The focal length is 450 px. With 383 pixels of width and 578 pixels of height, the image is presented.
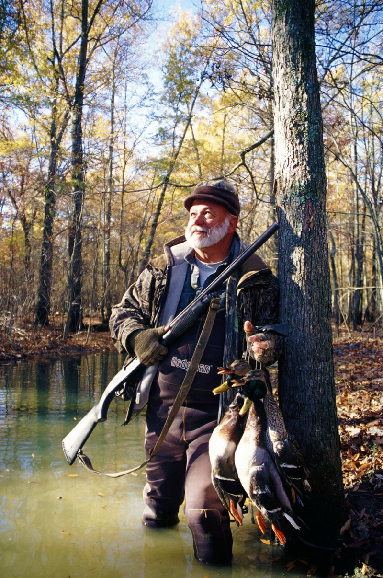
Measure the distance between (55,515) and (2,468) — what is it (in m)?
1.24

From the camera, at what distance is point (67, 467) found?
15.9 ft

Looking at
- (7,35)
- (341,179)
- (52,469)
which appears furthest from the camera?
(341,179)

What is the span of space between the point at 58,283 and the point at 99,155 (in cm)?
799

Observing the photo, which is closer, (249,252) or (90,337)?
(249,252)

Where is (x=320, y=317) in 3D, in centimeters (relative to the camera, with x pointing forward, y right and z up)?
(338, 96, -21)

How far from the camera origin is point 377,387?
7910 millimetres

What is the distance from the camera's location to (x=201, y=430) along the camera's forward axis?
11.3ft

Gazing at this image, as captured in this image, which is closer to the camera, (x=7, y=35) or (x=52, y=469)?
(x=52, y=469)

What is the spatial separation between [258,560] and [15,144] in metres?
18.3

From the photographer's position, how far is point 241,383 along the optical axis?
9.39 feet

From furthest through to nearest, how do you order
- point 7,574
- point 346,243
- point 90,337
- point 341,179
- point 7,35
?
point 346,243
point 341,179
point 90,337
point 7,35
point 7,574

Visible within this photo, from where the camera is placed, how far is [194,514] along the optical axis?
3150 mm

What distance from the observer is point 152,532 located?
355cm

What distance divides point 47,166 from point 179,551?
18044mm

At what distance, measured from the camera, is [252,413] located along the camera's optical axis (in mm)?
2836

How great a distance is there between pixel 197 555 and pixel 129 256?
791 inches

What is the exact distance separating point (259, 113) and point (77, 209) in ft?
30.2

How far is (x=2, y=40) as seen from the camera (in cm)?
1569

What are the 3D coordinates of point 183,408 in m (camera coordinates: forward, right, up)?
(3.52, -0.06, -0.93)

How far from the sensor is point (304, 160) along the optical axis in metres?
3.49

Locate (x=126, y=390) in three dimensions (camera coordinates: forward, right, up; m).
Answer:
(3.79, -0.55, -0.85)

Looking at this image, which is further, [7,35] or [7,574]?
[7,35]
